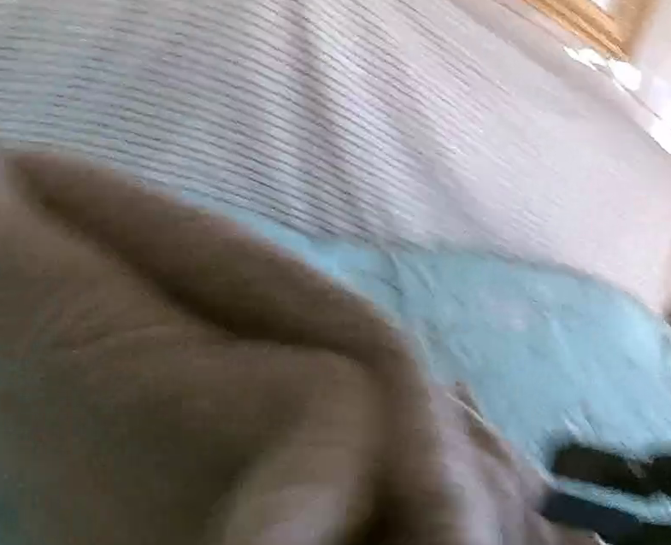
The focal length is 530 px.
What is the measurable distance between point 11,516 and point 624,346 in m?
0.68

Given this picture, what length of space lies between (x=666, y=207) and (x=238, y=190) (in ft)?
2.48

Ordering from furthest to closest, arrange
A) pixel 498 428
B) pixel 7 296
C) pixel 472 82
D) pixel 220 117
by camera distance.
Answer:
pixel 472 82
pixel 220 117
pixel 498 428
pixel 7 296

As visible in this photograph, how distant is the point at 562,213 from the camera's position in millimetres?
704

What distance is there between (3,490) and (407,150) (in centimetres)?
51.0

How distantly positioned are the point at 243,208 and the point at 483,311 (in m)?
0.26

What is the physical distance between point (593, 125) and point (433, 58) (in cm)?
30.2

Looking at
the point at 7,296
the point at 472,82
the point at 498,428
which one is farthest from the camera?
the point at 472,82

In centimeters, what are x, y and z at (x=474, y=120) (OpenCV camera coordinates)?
(16.8, -18.7, 60.2)

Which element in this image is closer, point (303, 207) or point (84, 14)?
point (84, 14)

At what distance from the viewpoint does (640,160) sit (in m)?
0.76

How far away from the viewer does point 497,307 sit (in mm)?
546

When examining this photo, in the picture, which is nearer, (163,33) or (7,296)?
(7,296)

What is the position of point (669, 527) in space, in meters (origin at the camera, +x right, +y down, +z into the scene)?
(0.117, 0.077, 0.136)

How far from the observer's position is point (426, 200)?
1.991ft

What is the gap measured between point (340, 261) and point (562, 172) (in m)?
0.39

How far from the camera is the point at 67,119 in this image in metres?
0.42

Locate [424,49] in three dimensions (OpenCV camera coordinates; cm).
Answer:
(10.3, -25.2, 54.9)

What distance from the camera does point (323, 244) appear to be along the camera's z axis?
0.52 meters

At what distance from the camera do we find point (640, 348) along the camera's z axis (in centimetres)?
64.6

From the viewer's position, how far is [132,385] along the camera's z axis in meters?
0.12

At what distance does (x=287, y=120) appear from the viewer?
513 mm

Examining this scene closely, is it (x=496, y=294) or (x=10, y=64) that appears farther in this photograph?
(x=496, y=294)
